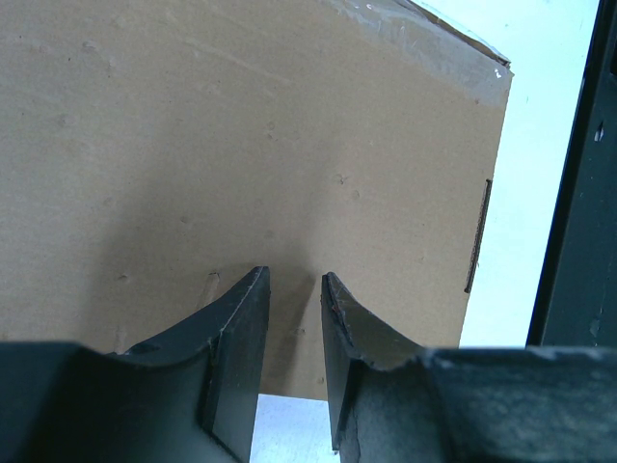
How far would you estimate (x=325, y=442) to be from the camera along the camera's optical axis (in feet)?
0.747

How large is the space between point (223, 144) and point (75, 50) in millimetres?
58

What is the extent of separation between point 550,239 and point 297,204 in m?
0.251

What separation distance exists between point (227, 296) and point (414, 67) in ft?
0.452

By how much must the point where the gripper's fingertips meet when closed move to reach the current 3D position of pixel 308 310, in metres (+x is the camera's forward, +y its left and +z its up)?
(0.013, -0.006, -0.015)

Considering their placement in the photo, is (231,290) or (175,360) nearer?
(175,360)

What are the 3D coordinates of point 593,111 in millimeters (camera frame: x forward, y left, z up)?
(324, -248, 108)

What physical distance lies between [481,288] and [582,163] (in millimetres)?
153

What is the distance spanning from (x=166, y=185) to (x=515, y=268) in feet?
0.857

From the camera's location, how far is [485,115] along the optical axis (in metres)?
0.191

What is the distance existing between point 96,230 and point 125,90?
0.167 ft

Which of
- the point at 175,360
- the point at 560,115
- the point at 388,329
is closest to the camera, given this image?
the point at 175,360

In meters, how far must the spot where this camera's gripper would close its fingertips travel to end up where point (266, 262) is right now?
0.014

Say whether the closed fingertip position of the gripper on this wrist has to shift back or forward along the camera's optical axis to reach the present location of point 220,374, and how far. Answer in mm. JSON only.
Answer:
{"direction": "back", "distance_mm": 80}

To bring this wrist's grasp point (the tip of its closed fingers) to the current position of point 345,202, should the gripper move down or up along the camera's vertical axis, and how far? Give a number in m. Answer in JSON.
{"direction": "up", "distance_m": 0.032}

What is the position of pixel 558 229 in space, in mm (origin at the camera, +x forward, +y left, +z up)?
(309, -208, 6)

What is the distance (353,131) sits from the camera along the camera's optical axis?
6.55 inches

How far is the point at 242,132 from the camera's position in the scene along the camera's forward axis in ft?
0.491

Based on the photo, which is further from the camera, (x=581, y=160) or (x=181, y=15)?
(x=581, y=160)

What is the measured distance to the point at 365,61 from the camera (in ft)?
0.549

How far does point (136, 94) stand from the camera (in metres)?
0.136

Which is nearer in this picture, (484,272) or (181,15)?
(181,15)

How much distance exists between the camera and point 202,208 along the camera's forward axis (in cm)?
14.6

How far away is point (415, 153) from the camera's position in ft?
0.582

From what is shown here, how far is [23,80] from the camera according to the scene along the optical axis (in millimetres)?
124

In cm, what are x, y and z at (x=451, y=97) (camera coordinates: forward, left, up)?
(18.4, -7.1, 6.7)

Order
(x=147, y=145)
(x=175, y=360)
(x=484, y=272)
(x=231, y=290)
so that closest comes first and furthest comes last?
(x=175, y=360), (x=231, y=290), (x=147, y=145), (x=484, y=272)
